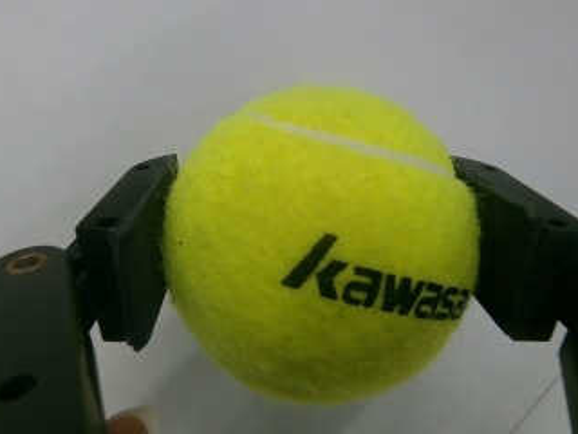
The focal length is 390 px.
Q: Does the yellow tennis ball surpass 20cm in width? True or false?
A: false
